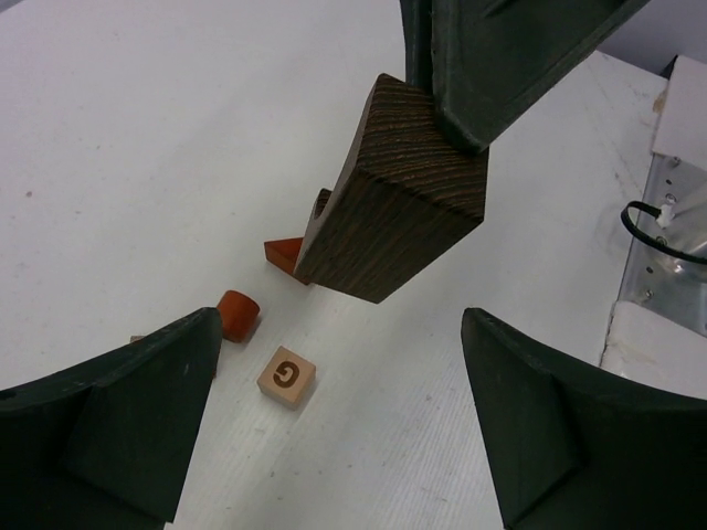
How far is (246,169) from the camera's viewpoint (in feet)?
1.38

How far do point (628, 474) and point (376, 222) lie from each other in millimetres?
70

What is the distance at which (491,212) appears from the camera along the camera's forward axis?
42.7cm

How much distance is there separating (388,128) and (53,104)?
477 millimetres

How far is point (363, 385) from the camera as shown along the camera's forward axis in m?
0.32

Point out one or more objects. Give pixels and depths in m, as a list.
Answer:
- reddish-brown cylinder (236, 314): 0.318 m
- orange-red wedge (285, 254): 0.334 m

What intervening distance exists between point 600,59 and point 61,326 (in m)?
0.69

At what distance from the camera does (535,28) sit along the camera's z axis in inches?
4.74

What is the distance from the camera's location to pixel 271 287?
0.35 metres

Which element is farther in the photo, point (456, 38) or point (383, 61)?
point (383, 61)

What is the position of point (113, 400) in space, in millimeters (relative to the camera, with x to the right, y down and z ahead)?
(-49, 26, 84)

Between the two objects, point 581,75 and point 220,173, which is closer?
point 220,173

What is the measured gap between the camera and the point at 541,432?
95 mm

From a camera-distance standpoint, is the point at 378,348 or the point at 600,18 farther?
the point at 378,348

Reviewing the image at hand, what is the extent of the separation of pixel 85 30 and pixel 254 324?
0.42 m

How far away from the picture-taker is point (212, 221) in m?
0.39

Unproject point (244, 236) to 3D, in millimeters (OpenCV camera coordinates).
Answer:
(-103, -28, 381)

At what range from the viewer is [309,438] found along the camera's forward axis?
0.982ft
